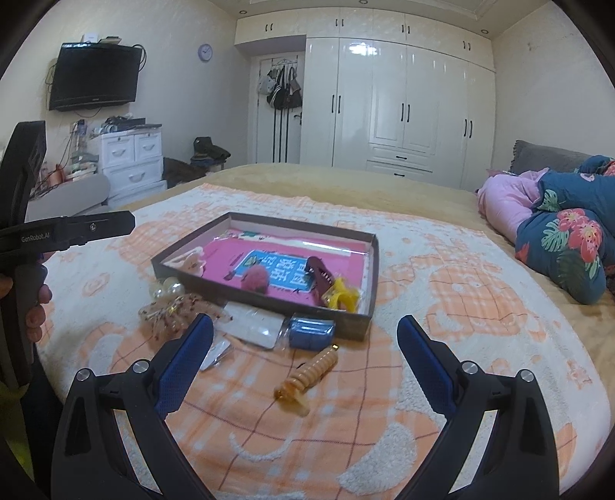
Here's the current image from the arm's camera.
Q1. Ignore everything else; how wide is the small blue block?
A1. 0.042 m

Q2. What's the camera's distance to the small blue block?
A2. 0.217 m

